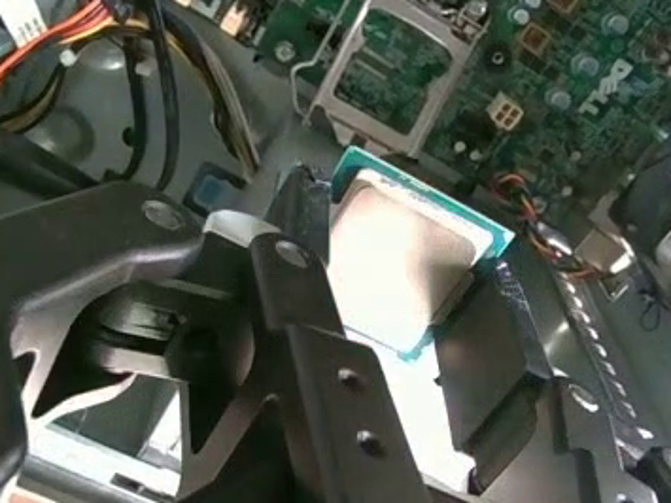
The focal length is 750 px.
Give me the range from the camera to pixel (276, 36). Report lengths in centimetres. About 31.3 cm.
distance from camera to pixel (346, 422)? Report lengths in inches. 3.2 in, roughly.
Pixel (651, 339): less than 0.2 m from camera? nope
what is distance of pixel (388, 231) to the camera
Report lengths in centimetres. 14.7 cm, roughly.
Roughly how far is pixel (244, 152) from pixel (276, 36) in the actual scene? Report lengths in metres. Approximately 0.049 m.
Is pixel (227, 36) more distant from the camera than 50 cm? nope
